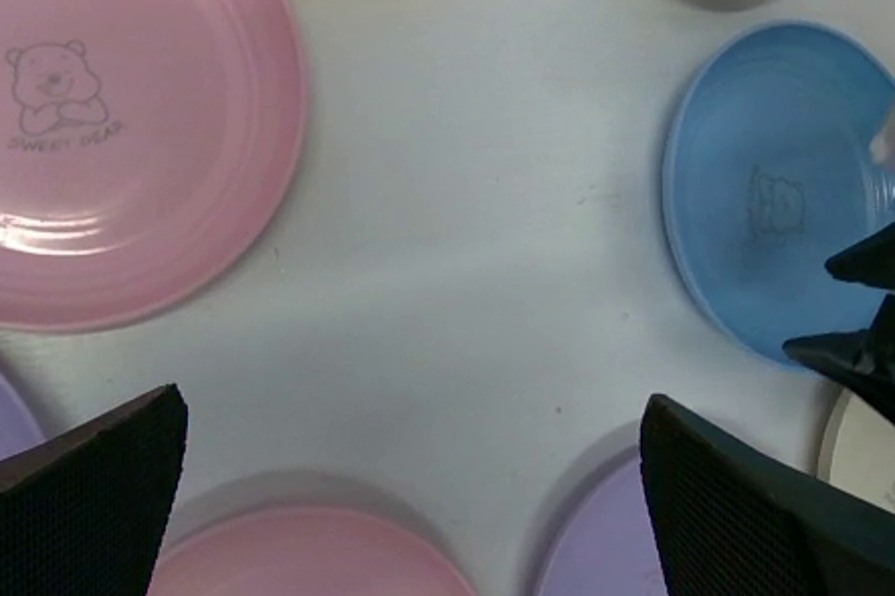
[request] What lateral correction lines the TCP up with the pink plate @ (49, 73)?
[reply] The side offset from the fingertips to the pink plate @ (49, 73) works out to 15.5 centimetres left.
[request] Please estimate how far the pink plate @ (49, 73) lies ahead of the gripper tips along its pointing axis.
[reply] Looking down the gripper's axis, the fingertips are behind the pink plate @ (49, 73) by 19.4 centimetres.
